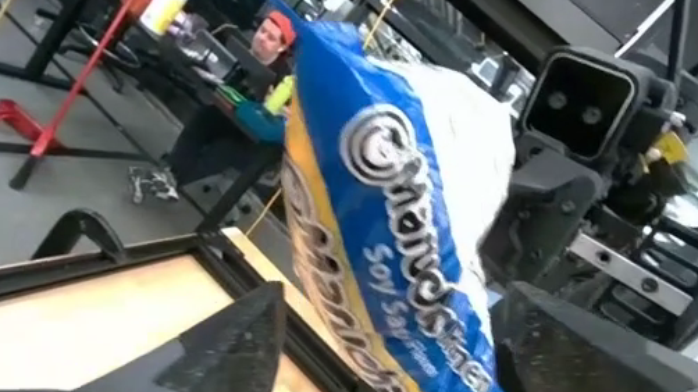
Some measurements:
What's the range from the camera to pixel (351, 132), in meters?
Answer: Close to 0.095m.
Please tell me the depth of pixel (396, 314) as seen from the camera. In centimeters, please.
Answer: Pixel (396, 314) sits about 11.5cm away.
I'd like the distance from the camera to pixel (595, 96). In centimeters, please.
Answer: Estimated at 21.8cm.
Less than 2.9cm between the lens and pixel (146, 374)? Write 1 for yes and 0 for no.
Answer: 0
